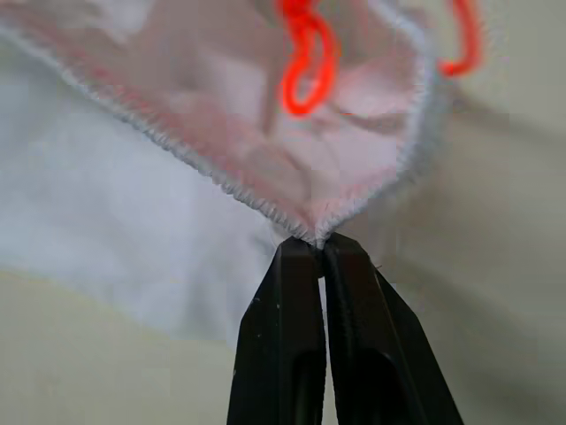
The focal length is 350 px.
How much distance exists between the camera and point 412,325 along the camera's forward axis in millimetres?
65

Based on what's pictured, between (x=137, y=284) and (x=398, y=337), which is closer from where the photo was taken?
(x=398, y=337)

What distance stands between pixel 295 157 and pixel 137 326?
0.117m

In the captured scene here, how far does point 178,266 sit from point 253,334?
0.110 meters

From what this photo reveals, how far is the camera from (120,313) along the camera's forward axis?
0.172 m

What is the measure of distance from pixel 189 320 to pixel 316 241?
100mm

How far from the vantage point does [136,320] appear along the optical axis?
0.558 feet

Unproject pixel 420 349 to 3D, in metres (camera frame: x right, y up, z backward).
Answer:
(0.025, -0.024, -0.061)

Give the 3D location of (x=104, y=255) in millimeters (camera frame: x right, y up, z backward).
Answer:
(-87, -21, -173)

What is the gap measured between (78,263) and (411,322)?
0.167 metres

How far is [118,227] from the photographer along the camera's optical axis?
17.3 cm

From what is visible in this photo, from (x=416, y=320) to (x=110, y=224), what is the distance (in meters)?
0.155

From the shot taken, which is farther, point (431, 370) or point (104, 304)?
point (104, 304)

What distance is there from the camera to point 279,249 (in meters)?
0.081

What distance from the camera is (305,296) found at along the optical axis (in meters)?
0.066

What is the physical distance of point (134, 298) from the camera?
6.65 inches

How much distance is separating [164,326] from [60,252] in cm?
6.7

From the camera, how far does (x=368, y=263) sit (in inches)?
2.95

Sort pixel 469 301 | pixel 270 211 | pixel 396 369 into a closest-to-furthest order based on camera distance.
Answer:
pixel 396 369
pixel 270 211
pixel 469 301

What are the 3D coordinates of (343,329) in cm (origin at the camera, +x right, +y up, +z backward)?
(1.2, -2.1, -6.4)

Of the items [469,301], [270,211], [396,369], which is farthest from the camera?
[469,301]

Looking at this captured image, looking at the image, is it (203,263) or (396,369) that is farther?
(203,263)

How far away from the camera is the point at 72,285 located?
6.94 inches
